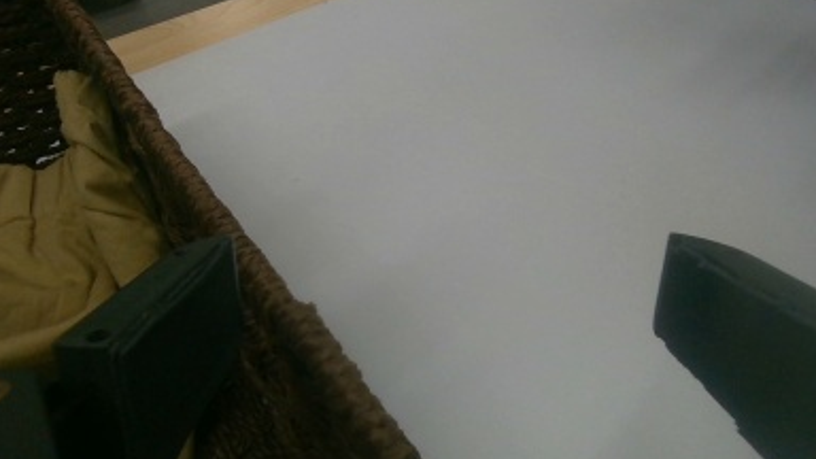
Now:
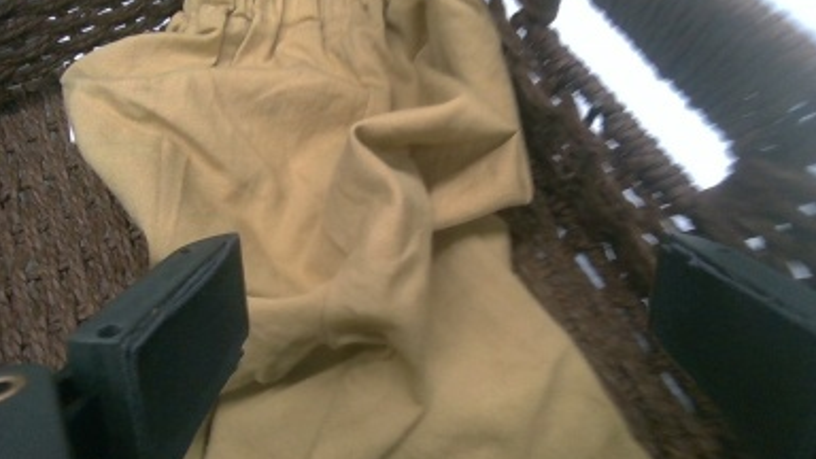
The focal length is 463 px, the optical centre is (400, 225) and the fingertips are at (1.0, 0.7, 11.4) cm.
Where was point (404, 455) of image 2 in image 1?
out of view
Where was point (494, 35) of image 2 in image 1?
[147, 238]
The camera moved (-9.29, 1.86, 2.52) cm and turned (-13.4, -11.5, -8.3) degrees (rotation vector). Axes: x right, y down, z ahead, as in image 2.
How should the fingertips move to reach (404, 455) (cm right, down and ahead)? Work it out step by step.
In image 1: out of view, so can't triangulate
Estimated depth ≈ 14.5 cm
Right of the camera = (x - centre x) · depth / focal length = (404 - 400) · 14.5 / 463 = 0.1 cm
Down from the camera = (y - centre y) · depth / focal length = (455 - 225) · 14.5 / 463 = 7.2 cm
Offset = (right, down, depth) - fingertips = (0.1, 7.2, 14.5) - (1.0, 0.7, 11.4) = (-0.9, 6.5, 3.1) cm
Would closing now pinch that exact spot? no
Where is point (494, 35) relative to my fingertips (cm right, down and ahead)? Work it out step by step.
In image 1: (147, 238)
Lens distortion: small
Without the rotation = (147, 238) rotated by (13.4, 11.5, 8.3) degrees = (260, 103)
Parallax in x = 260 - 494 = -234 px
Pixels from centre = 260 - 400 = -140 px
Depth = (focal length · move right - pixels from centre · move ahead) / parallax = (463 · (-9.29) - (-140) · 2.52) / (-234) = (-4301.27 - (-352.8)) / (-234) = -3948.47 / (-234) = 16.9 cm
Right of the camera = (x - centre x) · depth / focal length = (494 - 400) · 16.9 / 463 = 3.4 cm
Down from the camera = (y - centre y) · depth / focal length = (35 - 225) · 16.9 / 463 = -6.9 cm
Offset = (right, down, depth) - fingertips = (3.4, -6.9, 16.9) - (1.0, 0.7, 11.4) = (2.4, -7.6, 5.5) cm
Would closing now pinch that exact spot? no
